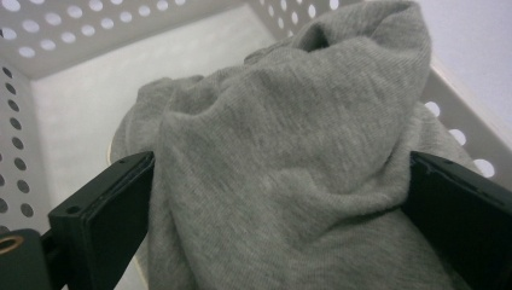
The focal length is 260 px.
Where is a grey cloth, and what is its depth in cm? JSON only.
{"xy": [290, 121], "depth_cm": 8.3}
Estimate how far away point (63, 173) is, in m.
0.176
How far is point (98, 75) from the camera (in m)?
0.208
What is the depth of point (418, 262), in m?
0.078
